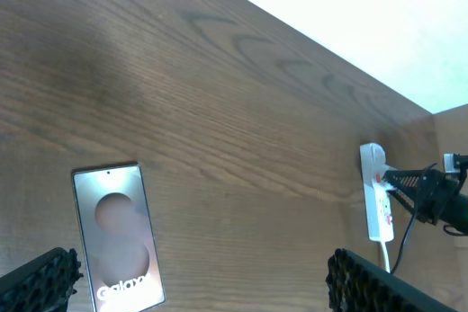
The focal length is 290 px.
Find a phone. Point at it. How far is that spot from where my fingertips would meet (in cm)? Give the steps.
Where the fingertips would meet: pixel (201, 265), depth ~ 9.5 cm
Phone: pixel (118, 242), depth ~ 32.4 cm
Forward = object depth - fingertip depth = 32.4 - 9.5 = 22.9 cm
Right of the fingertips ~ -9.4 cm
Down from the fingertips ~ 5.5 cm
Total distance = sqrt(forward**2 + right**2 + down**2) = sqrt(22.9**2 + (-9.4)**2 + 5.5**2) = 25.4 cm
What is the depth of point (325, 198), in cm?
54.5
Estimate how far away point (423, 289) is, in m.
0.676
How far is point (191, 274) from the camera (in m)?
0.367
